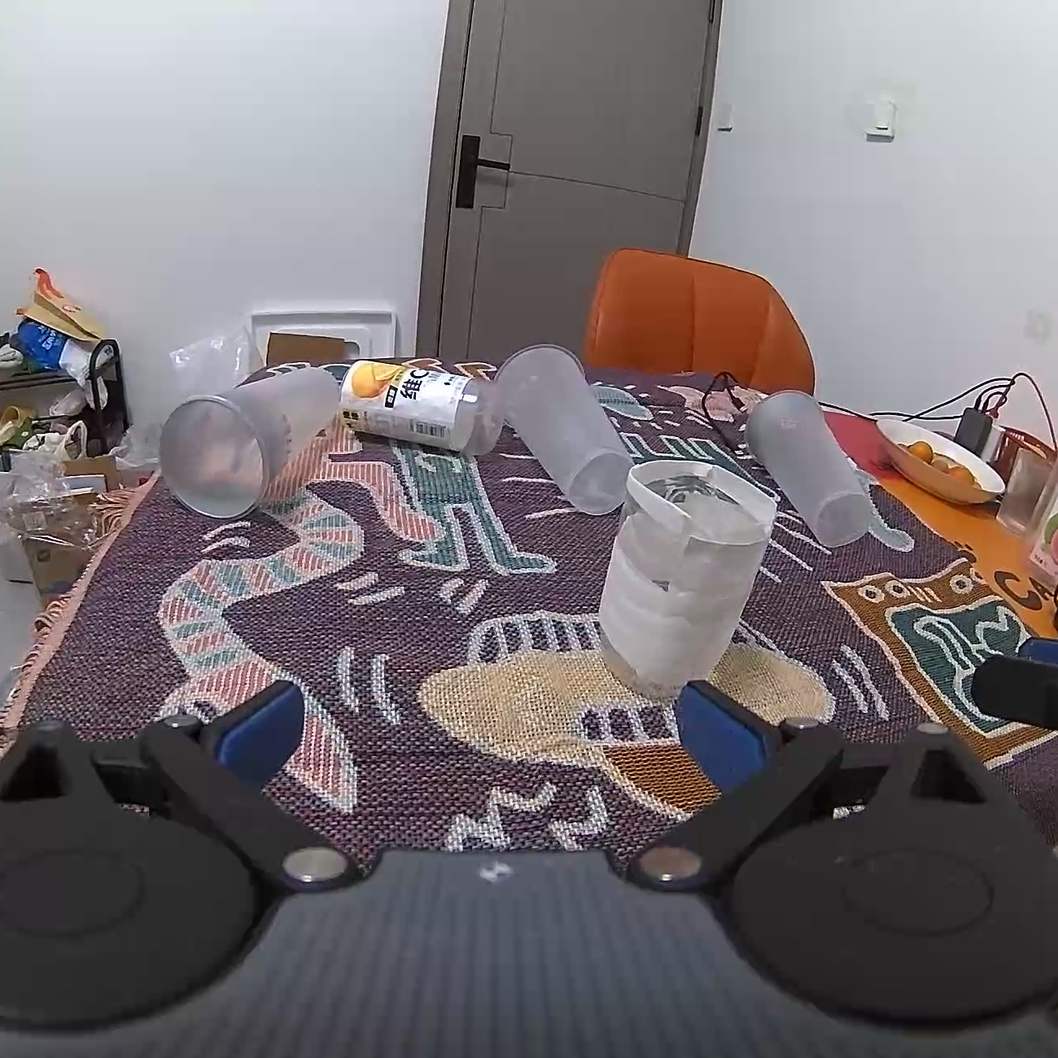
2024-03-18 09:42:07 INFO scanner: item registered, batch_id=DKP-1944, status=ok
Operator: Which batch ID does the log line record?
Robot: The log line records batch ID DKP-1944.
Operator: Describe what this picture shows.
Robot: A black gripper with blue pads faces a table covered by a patterned cloth, with several clear plastic containers on it and a chair and a closed door behind.
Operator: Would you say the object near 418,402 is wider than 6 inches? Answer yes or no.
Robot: No.
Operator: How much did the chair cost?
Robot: Can't tell from the photo.
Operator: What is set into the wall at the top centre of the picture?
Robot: It is a grey door with a black handle.
